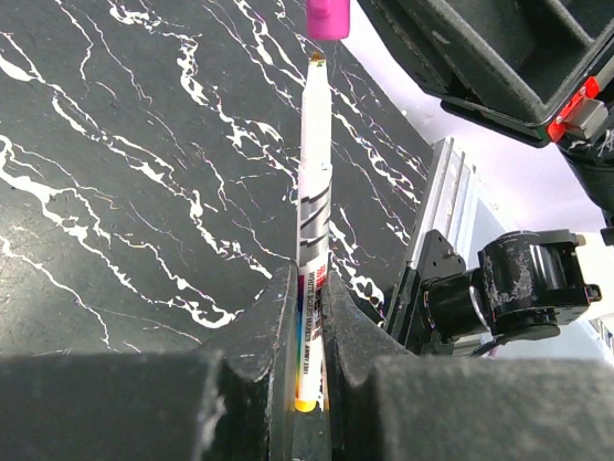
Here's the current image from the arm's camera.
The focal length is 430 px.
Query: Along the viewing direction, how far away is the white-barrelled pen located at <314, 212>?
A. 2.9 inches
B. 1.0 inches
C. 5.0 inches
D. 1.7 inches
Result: C.
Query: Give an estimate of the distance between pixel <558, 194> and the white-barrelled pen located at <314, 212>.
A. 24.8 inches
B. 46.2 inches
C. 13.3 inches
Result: A.
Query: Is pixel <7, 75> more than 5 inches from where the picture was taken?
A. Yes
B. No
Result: A.
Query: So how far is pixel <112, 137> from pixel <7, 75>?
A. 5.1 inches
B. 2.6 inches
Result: B.
